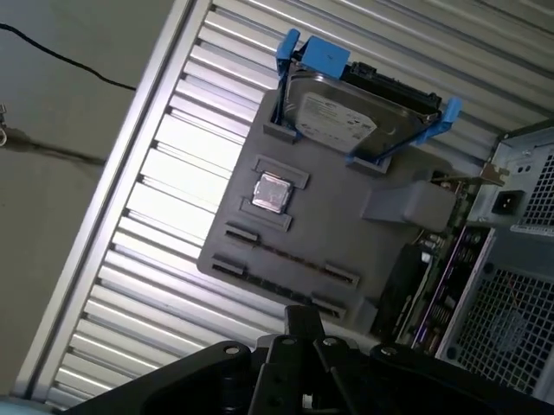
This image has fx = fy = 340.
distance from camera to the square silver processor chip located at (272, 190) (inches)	13.7
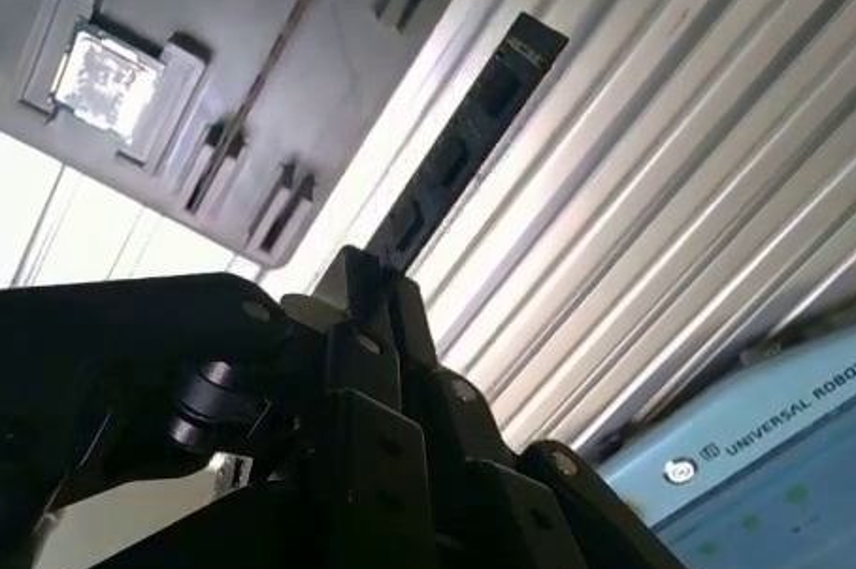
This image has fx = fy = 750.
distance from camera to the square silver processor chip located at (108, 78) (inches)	11.7
